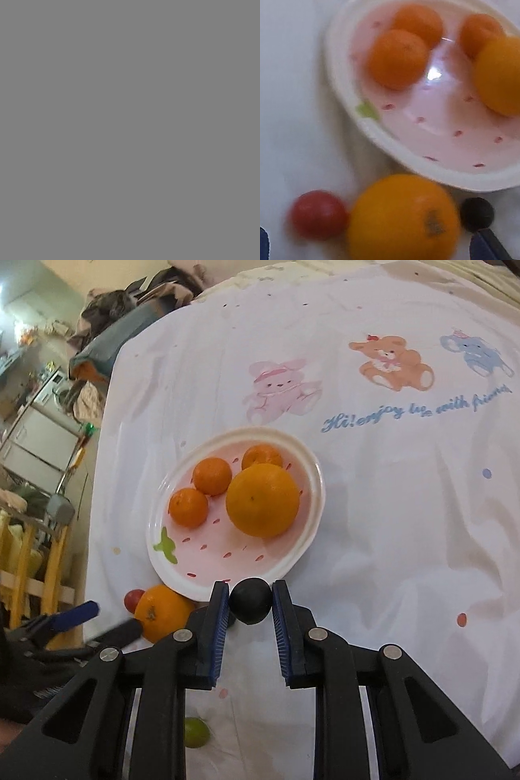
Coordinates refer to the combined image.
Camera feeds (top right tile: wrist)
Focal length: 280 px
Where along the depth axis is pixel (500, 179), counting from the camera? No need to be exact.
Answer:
18 centimetres.
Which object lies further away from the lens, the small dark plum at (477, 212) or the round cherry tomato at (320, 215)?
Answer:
The small dark plum.
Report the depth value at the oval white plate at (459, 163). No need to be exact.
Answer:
19 centimetres.
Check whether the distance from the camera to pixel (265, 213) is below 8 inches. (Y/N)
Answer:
Y.
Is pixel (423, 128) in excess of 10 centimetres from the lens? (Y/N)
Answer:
Y.
